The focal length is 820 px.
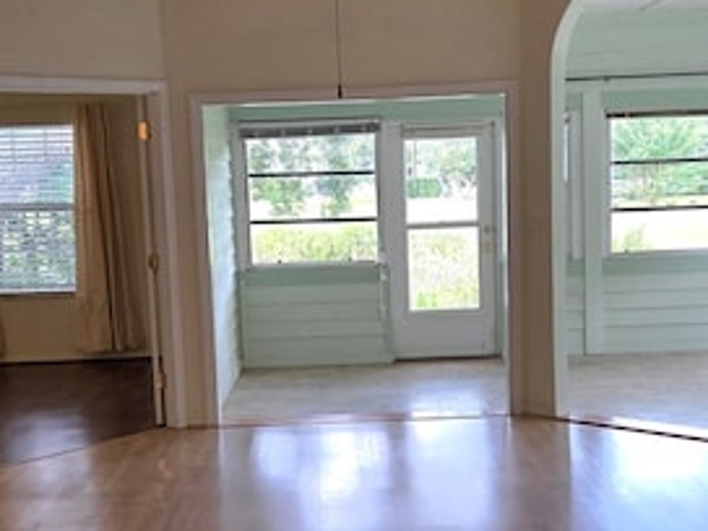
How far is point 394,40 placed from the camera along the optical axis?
4.59 meters

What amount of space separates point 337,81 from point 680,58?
301 cm

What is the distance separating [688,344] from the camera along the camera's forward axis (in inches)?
256

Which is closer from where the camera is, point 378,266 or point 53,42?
point 53,42

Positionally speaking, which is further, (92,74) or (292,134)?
(292,134)

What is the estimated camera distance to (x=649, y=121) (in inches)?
249

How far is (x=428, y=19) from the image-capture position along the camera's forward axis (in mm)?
4587

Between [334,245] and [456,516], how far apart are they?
11.3ft

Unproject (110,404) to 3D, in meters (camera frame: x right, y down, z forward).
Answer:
(-1.62, 0.93, 5.48)

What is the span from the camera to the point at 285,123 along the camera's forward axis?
6378 millimetres

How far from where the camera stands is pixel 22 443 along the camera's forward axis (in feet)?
15.3

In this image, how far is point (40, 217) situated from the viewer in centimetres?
672

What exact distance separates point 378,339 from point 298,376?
2.45 ft

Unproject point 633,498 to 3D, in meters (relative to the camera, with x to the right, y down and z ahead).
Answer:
(1.19, 0.99, 3.51)

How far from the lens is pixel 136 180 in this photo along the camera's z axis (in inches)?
265

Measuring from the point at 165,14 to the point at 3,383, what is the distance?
3.24 meters

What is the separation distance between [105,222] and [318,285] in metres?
1.80

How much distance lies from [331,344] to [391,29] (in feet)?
9.46

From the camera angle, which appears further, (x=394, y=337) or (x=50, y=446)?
(x=394, y=337)

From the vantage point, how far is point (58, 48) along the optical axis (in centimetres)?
424

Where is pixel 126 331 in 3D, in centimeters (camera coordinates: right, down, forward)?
(-189, 55, 679)
